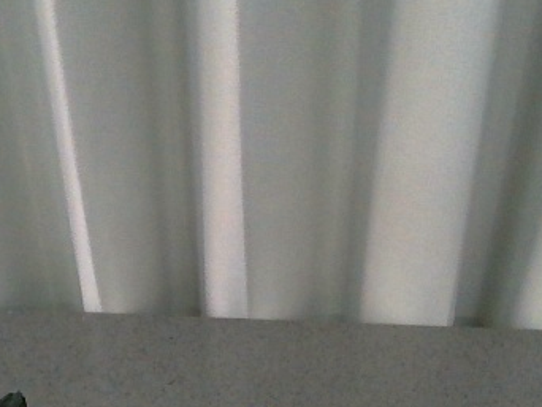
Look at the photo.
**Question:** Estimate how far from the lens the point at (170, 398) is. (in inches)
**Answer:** Roughly 20.6 inches.

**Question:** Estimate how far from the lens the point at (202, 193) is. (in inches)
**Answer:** Roughly 23.3 inches.

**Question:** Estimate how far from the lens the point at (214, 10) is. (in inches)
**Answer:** Roughly 20.0 inches.

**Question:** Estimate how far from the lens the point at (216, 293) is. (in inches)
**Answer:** Roughly 25.0 inches.

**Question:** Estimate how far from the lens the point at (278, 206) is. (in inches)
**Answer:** Roughly 23.1 inches.

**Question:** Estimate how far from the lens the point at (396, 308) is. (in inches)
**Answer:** Roughly 24.8 inches.

